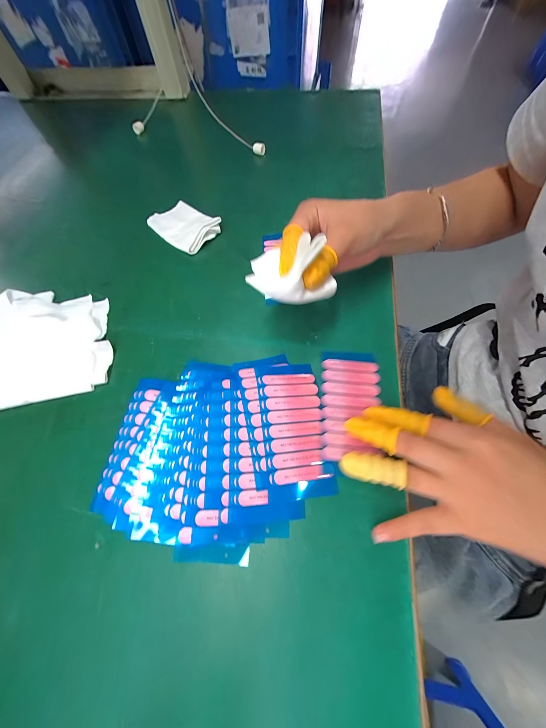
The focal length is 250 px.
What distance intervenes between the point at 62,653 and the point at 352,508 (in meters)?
0.230

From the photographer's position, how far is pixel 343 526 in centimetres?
19.6

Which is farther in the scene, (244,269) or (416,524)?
(244,269)

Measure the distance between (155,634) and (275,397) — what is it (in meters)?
0.190

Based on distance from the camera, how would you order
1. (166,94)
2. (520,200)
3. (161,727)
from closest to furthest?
1. (161,727)
2. (520,200)
3. (166,94)

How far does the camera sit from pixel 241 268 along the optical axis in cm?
32.1

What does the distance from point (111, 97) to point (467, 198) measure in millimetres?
748

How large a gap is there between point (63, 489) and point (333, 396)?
0.246 m

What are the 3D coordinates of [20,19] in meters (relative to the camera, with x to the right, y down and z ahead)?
(-0.671, -0.916, 0.666)

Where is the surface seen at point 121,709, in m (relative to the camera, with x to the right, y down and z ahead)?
(-0.099, 0.226, 0.164)

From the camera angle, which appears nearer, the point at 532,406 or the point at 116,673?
the point at 116,673

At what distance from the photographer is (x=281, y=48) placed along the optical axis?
641mm

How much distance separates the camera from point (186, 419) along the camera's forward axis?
218 mm

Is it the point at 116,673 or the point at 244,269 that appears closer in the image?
the point at 116,673

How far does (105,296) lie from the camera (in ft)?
0.990

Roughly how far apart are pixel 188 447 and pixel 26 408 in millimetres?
176

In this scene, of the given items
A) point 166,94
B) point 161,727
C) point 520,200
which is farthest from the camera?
point 166,94

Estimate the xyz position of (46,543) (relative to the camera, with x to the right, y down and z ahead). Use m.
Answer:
(-0.173, 0.138, 0.192)

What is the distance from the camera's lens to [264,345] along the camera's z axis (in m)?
0.266

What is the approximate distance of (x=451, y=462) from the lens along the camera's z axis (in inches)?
6.74

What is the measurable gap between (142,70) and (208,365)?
66.9cm

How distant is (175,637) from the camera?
0.177 meters

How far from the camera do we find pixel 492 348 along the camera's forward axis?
0.293 meters
